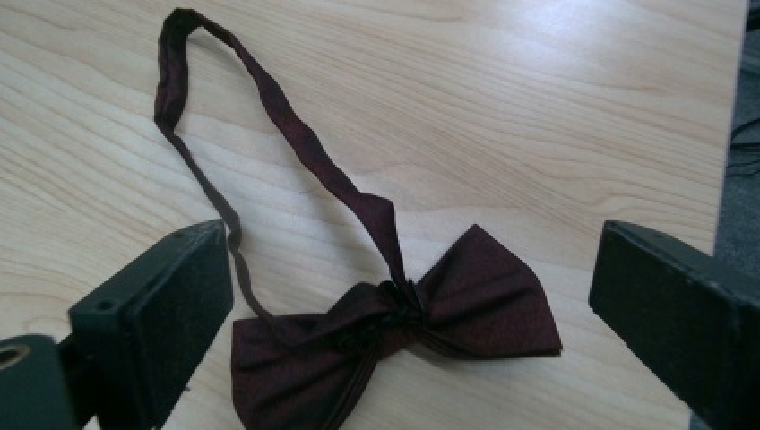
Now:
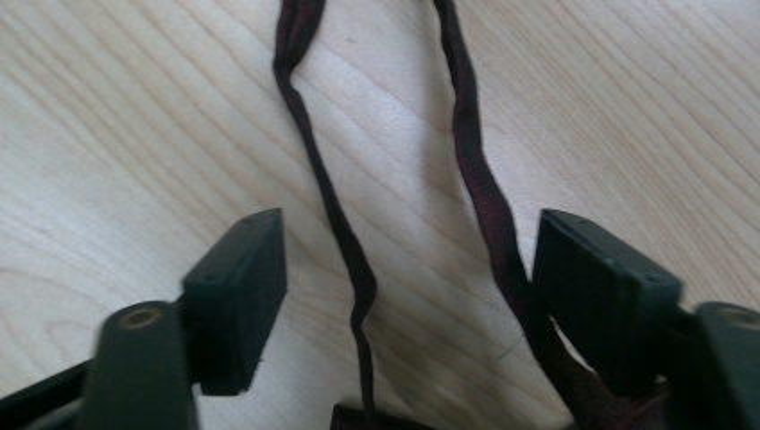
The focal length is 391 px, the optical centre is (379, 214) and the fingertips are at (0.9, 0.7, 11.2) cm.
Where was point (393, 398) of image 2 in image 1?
[279, 304]
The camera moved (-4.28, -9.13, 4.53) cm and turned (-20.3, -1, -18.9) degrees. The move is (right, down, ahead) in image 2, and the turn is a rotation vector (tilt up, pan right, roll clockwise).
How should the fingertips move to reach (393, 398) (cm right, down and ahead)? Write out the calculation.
In image 1: (279, 304)
Lens distortion: small
With the camera's turn undone = (279, 304) rotated by (20.3, 1, 18.9) degrees = (286, 130)
Shift in y = 130 - 398 = -268 px
Pixels from centre = 130 - 214 = -84 px
Depth = (focal length × move down - pixels from centre × move ahead) / shift = (391 × (-9.13) - (-84) × 4.53) / (-268) = (-3569.83 - (-380.52)) / (-268) = -3189.31 / (-268) = 11.9 cm
Right of the camera = (x - centre x) × depth / focal length = (393 - 379) × 11.9 / 391 = 0.4 cm
Down from the camera = (y - centre y) × depth / focal length = (398 - 214) × 11.9 / 391 = 5.6 cm
From the fingertips = (right, down, depth) - fingertips = (0.4, 5.6, 11.9) - (0.9, 0.7, 11.2) = (-0.5, 4.9, 0.7) cm
Is that point where the fingertips would close? no
